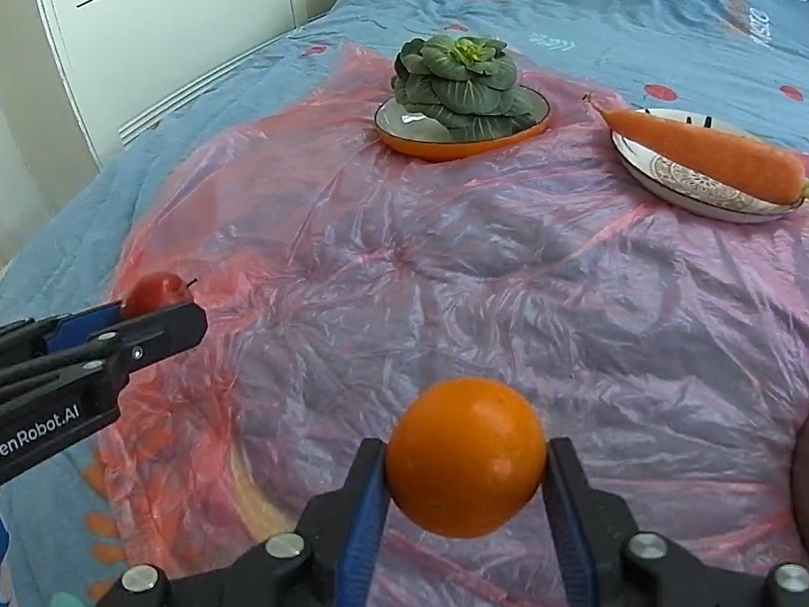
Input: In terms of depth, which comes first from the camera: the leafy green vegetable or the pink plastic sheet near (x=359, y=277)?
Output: The pink plastic sheet.
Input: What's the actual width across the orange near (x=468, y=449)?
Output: Approx. 3.8 centimetres.
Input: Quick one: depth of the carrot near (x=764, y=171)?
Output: Approx. 35.0 centimetres.
